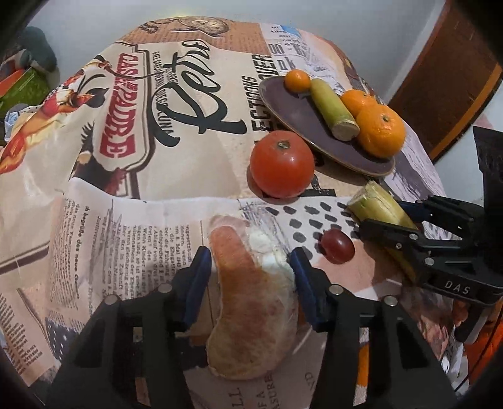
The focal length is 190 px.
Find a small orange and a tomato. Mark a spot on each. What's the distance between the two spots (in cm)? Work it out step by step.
Small orange: at (297, 81), depth ≈ 21.5 cm
Tomato: at (282, 161), depth ≈ 12.2 cm
Gap across the image ≈ 14.0 cm
Depth gap = 21.5 - 12.2 = 9.3 cm
Distance = √(gap across the image² + depth gap²) = √(14.0² + 9.3²) = 16.8 cm
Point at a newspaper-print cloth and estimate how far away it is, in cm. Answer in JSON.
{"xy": [165, 117], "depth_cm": 16.3}
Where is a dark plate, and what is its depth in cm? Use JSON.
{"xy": [299, 114], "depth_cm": 20.5}
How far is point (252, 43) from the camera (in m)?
0.32
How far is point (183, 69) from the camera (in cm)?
20.7
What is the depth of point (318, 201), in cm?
15.6
